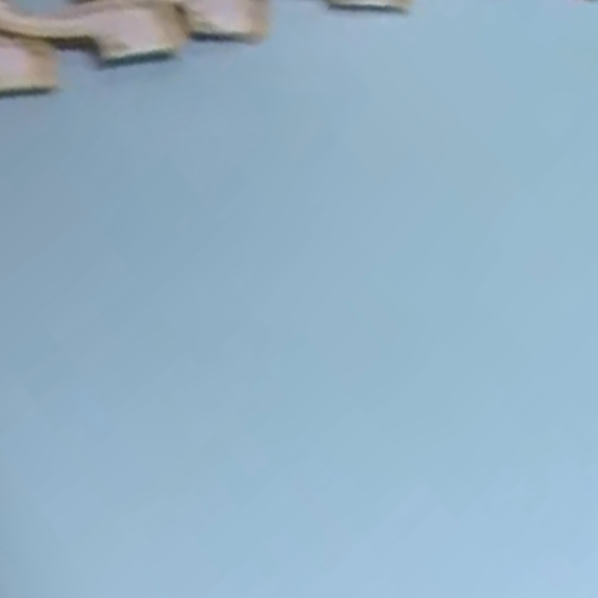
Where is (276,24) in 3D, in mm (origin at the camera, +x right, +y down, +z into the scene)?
(-11, -132, 523)

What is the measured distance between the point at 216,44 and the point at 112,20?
5.0 centimetres

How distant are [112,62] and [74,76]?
0.02 m

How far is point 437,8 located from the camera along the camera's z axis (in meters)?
0.53

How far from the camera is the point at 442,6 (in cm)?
53.2

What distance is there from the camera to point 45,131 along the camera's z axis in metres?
0.49

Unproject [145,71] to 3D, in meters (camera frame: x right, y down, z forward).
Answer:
(-0.071, -0.105, 0.503)

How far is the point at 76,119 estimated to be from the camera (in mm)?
492

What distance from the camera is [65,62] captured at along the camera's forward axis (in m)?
0.51

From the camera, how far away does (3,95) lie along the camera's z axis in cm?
48.4

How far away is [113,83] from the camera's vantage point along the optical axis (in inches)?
19.50

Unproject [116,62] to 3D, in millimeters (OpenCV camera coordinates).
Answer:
(-84, -109, 501)

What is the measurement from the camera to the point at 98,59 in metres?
0.50

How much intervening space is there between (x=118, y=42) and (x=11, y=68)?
0.05m

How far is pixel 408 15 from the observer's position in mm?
534
